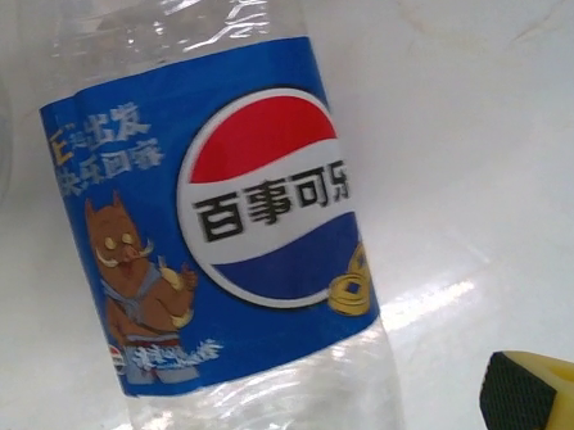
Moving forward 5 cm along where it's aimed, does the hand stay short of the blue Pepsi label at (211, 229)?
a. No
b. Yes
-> a.
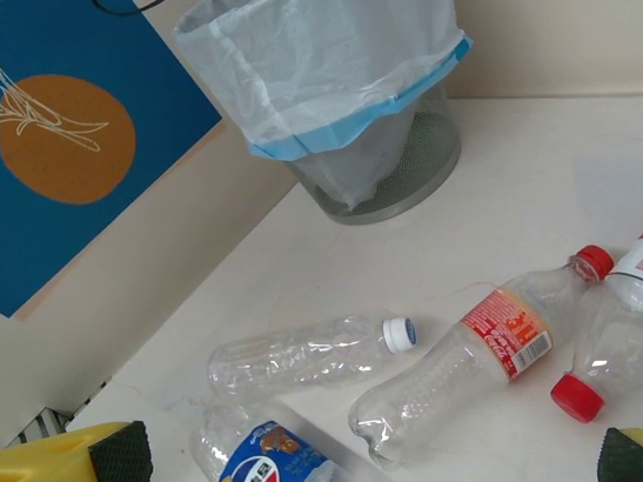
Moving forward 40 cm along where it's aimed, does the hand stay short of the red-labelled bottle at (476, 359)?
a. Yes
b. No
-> b.
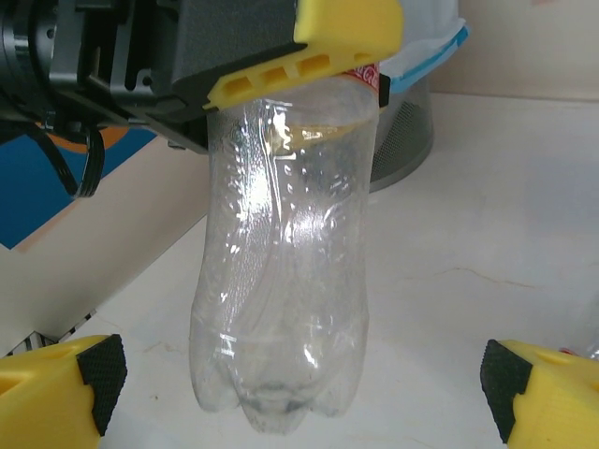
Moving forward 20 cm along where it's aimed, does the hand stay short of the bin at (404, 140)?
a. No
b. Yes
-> b.
